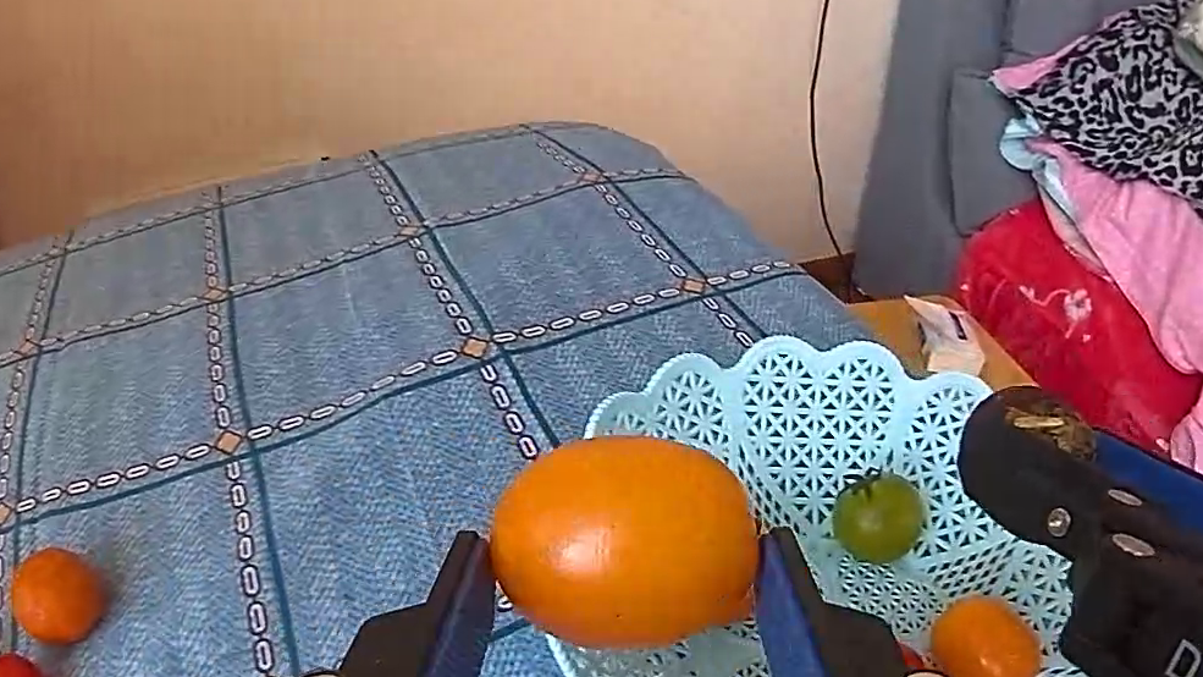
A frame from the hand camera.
**After swapping the positions of the orange tomato located at column 628, row 540 and the green tomato located at column 878, row 512 in an editor, which side of the orange tomato located at column 628, row 540 is the green tomato located at column 878, row 512 on, left or right? Return JSON.**
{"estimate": "left"}

**To decrease the gap between the orange tomato located at column 628, row 540 and the green tomato located at column 878, row 512 by moving only the orange tomato located at column 628, row 540, do I sweep it left or right in the image? Return JSON.**
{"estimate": "right"}

**Suppose a laser rangefinder on the camera measures both. Which reflection returns later, the green tomato located at column 878, row 512 or the orange tomato located at column 628, row 540? Return JSON.**
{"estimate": "the green tomato"}

